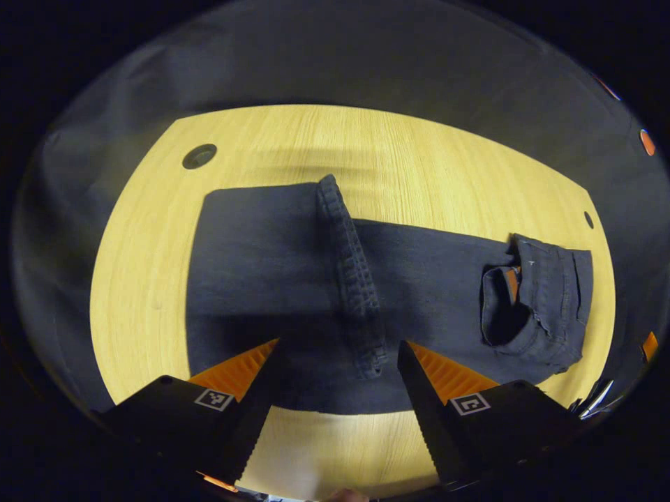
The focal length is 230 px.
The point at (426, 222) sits 0.252 metres from the camera.
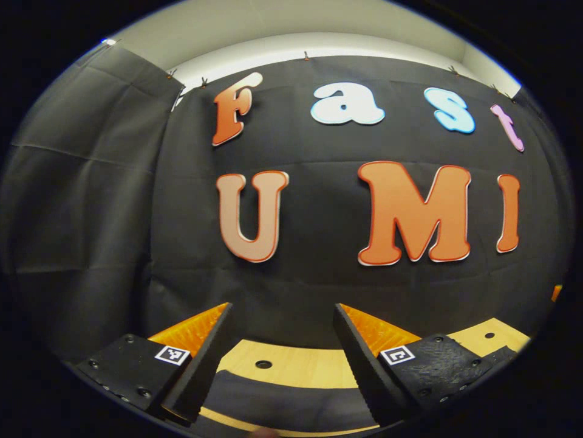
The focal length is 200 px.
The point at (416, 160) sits 0.434 metres from the camera.
